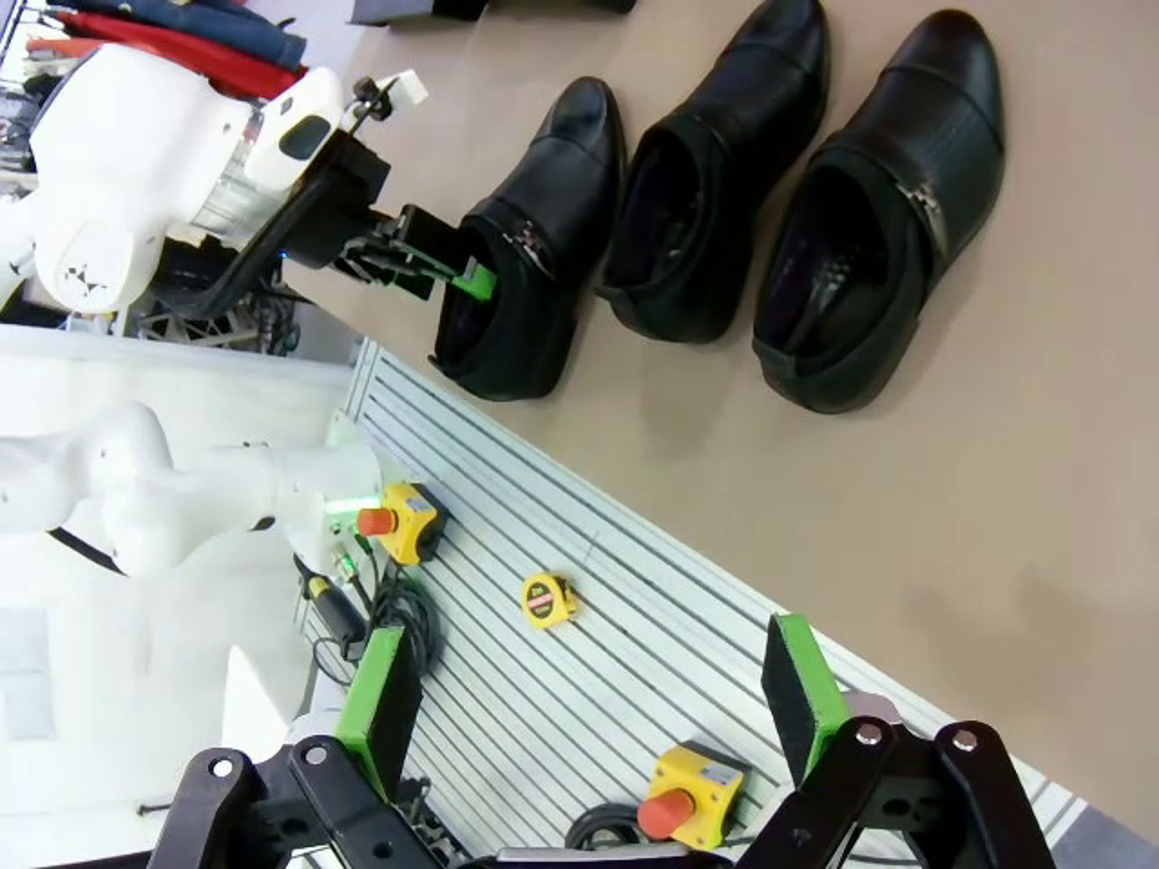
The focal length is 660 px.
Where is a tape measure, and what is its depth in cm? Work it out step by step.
Location: (549, 601)
Edges: (534, 575), (558, 623)
Span in the image = sqrt((558 - 534)^2 + (623 - 575)^2) = 54 px
Actual span ≈ 5.8 cm
Distance = focal length * actual span / span in the image = 660 * 5.8 / 54 = 70.9 cm
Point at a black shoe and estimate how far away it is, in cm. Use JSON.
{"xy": [899, 189], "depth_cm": 27.8}
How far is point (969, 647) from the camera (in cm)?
31.9
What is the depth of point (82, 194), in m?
0.286
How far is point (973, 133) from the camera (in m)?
0.287
